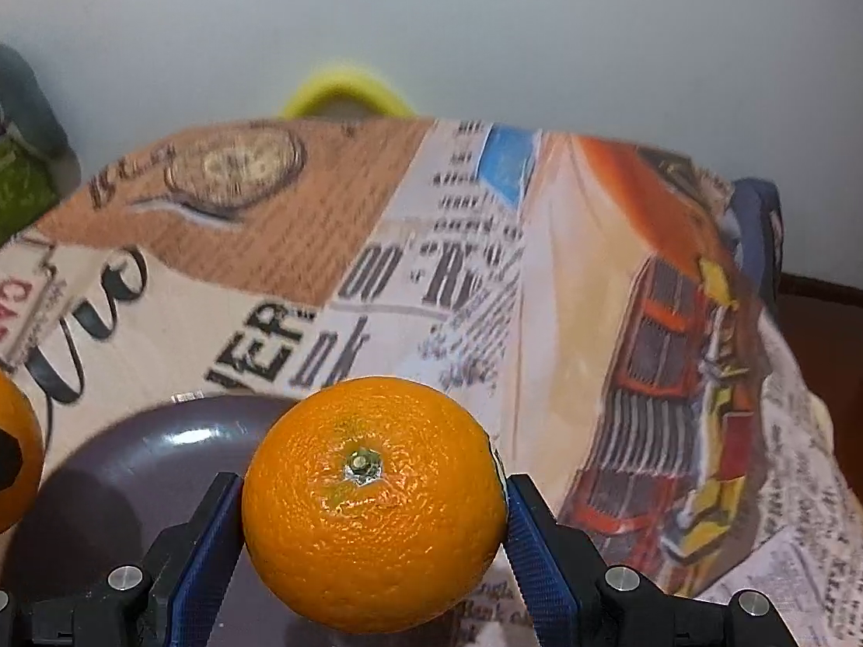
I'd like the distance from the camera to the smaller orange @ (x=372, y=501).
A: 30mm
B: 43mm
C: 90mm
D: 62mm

C

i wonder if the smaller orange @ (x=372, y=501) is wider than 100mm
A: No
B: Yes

A

